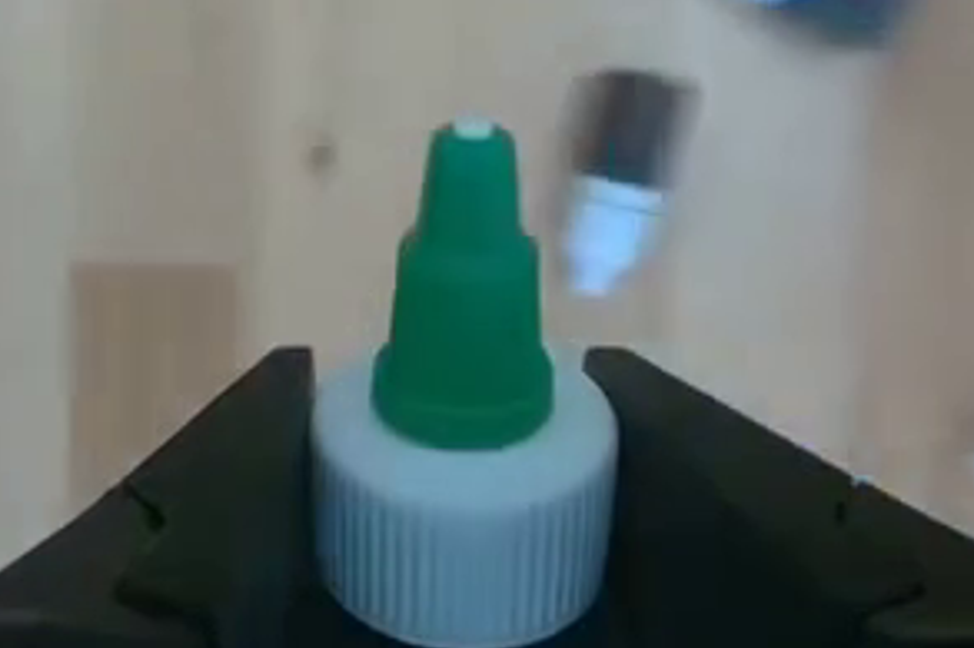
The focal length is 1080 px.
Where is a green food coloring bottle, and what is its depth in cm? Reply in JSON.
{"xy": [467, 317], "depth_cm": 8.6}
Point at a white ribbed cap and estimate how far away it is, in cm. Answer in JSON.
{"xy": [467, 503], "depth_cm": 8.3}
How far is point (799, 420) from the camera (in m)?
0.246
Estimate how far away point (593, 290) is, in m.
0.233
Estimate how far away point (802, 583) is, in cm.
6.2
